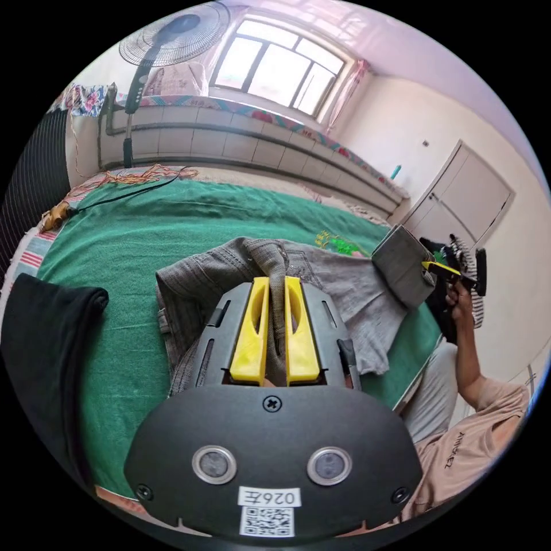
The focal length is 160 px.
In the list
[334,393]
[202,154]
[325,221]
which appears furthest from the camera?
[202,154]

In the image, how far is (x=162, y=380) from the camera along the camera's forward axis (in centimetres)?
21.7

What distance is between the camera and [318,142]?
136.5 cm

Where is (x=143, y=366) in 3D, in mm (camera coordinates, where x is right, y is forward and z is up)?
(-249, 215, -160)

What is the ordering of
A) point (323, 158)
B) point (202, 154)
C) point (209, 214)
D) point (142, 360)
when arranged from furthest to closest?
point (323, 158) → point (202, 154) → point (209, 214) → point (142, 360)

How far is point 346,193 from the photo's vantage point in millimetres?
2099

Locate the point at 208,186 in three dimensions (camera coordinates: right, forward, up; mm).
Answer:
(-306, 616, 423)

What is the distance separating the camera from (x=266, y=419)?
4.3cm

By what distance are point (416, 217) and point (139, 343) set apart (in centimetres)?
404.7

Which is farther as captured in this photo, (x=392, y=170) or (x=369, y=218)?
(x=392, y=170)

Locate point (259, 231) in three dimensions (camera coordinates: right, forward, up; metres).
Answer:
(-0.065, 0.571, 0.179)

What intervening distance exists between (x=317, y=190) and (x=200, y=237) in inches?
73.81

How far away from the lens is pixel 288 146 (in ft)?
4.43

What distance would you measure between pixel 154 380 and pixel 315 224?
2.687 feet

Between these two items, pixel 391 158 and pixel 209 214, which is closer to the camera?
pixel 209 214

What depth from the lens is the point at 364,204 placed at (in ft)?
7.88

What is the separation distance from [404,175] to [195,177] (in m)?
3.97

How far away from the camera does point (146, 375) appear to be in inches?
8.20

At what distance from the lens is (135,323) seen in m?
0.25

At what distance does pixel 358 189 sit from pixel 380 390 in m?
2.64

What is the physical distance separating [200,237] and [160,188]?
0.36m

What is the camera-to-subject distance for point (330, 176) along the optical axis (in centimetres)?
179.6
